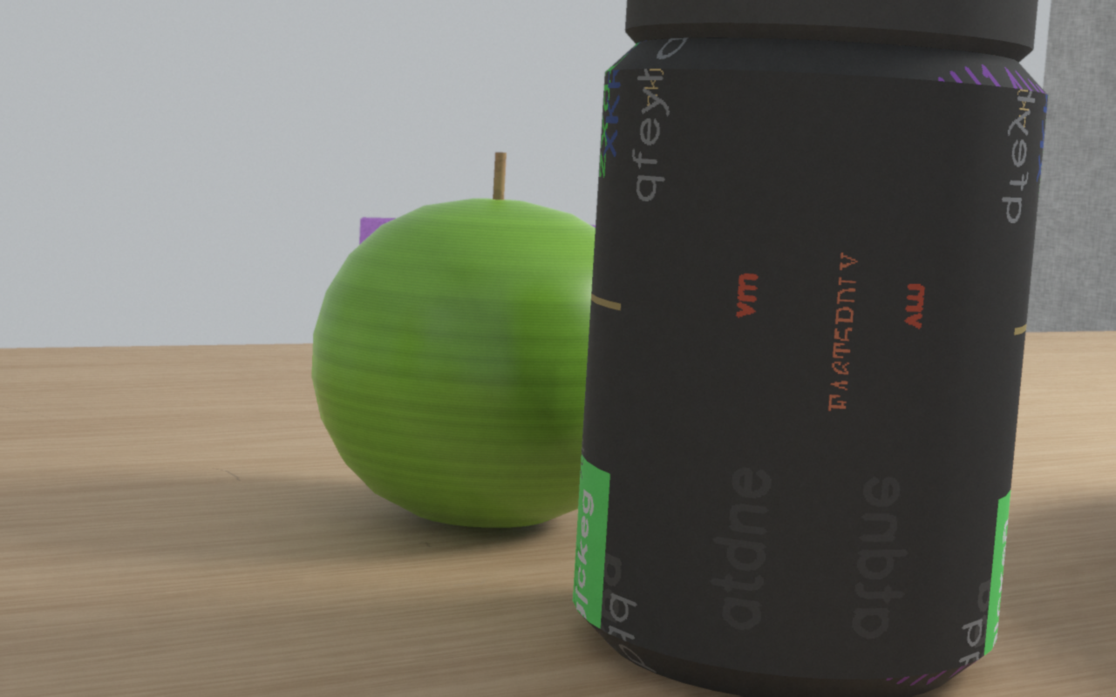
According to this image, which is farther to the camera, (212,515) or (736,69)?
(212,515)

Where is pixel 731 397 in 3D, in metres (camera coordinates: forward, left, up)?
(0.239, -0.026, -0.007)

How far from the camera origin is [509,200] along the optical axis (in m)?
0.344

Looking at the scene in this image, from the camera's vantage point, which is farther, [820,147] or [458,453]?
[458,453]

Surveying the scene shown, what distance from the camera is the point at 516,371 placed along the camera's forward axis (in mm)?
313

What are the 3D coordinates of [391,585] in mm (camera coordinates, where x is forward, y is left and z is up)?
(299, 31, -44)

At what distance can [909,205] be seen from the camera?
233mm

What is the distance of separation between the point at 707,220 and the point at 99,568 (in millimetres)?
137

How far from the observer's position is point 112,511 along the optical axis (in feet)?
1.126

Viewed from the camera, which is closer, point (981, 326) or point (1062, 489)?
point (981, 326)

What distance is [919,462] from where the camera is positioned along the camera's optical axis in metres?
0.239

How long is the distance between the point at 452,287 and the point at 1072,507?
182mm

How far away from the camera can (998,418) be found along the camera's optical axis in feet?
0.818

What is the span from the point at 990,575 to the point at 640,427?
61 mm

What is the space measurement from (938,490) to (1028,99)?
61 mm

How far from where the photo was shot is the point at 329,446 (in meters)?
0.429

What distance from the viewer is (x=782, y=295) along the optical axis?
0.235 m
